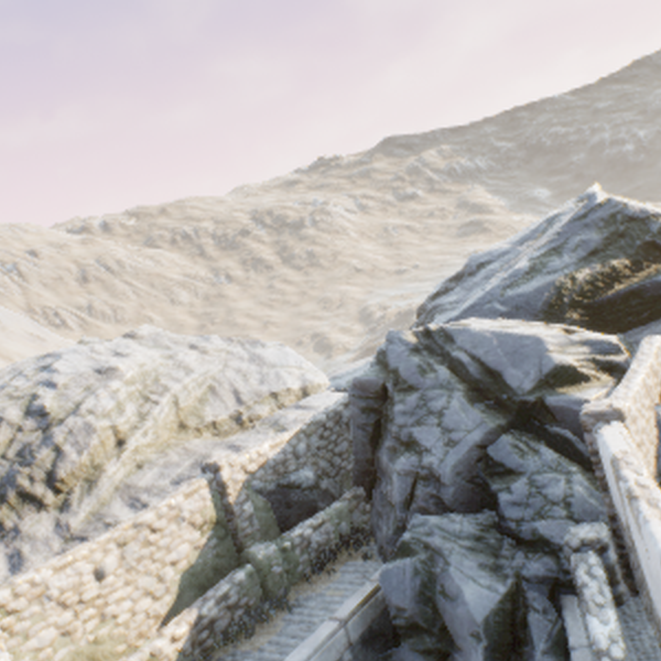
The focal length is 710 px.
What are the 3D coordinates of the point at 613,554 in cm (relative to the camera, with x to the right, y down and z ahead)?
(482, 379, 1220)

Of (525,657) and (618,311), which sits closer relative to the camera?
(525,657)

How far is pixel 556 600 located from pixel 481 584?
1.33m

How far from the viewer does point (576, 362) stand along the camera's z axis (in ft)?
51.2

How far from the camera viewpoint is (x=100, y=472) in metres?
19.9

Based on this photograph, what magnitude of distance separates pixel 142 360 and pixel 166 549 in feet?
36.9

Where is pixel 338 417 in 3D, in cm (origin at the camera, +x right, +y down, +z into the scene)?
(23, 245, 2022)

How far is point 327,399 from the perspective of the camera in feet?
75.7

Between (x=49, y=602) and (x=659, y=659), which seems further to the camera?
(x=49, y=602)

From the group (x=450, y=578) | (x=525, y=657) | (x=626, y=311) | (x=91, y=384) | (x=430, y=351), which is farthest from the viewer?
(x=91, y=384)

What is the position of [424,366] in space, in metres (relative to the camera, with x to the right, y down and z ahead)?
(2.27, 0.86, 17.11)

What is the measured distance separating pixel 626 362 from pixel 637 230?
709 centimetres

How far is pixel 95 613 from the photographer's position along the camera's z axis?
45.3 feet

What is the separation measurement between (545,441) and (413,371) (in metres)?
3.63

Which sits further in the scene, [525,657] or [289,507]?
[289,507]

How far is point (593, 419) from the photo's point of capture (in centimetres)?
1179

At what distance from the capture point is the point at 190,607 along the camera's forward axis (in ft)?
48.5

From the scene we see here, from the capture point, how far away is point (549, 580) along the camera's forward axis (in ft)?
42.5

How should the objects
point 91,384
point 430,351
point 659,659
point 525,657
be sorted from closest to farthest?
point 659,659 < point 525,657 < point 430,351 < point 91,384

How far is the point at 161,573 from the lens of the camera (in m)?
15.0

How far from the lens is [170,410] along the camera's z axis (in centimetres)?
2324

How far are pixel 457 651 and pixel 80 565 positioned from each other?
7.28 metres

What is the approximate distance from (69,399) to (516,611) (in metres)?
15.6
